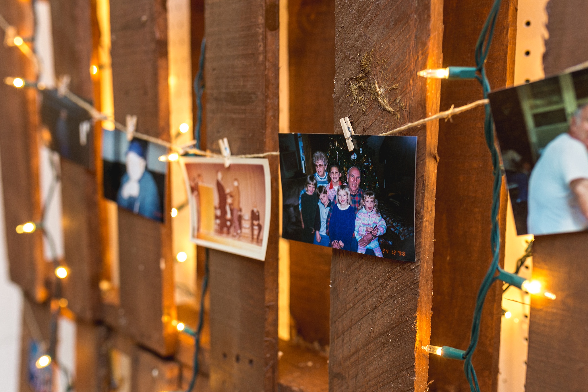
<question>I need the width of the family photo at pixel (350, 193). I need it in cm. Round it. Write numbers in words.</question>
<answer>thirteen centimetres</answer>
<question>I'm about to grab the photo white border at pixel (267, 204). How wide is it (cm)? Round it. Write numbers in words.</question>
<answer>twelve centimetres</answer>
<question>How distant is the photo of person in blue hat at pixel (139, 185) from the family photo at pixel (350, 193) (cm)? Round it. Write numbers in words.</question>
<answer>thirty-five centimetres</answer>
